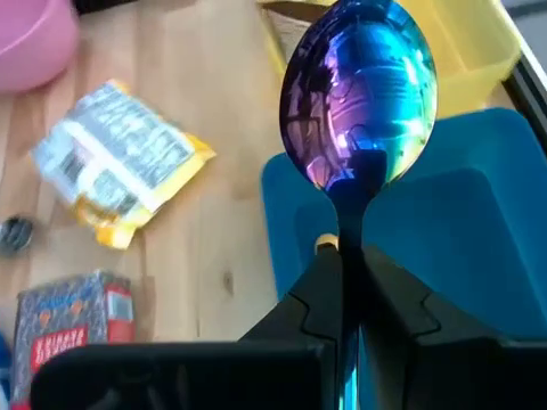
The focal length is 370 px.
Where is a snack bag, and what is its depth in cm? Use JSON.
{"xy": [119, 160], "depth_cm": 30.4}
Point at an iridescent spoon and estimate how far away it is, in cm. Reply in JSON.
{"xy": [359, 85], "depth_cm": 9.8}
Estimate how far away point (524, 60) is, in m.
0.336
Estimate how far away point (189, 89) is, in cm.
38.0
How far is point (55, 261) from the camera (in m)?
0.319
